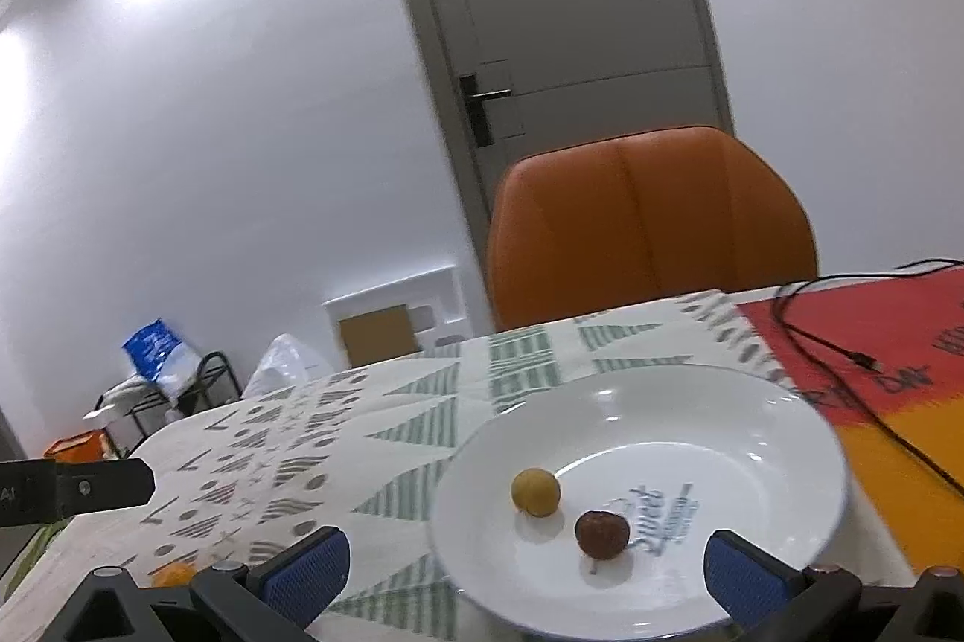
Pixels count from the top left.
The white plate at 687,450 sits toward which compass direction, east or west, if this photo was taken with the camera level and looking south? West
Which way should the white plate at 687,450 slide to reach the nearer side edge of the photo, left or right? Right
